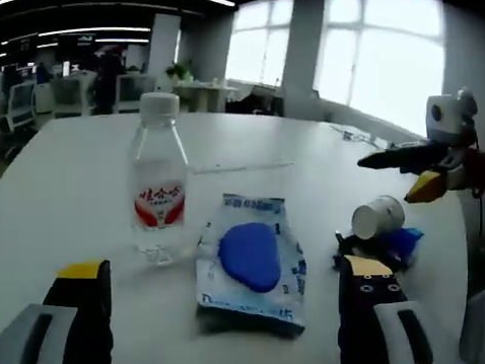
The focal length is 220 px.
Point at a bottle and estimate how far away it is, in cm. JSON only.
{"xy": [158, 165], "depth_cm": 16.8}
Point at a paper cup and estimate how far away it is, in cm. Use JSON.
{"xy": [382, 216], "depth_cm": 24.4}
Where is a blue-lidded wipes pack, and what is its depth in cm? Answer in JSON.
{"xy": [246, 292], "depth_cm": 19.3}
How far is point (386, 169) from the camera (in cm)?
68.4
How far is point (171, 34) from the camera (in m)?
4.854
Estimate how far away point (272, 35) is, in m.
3.176
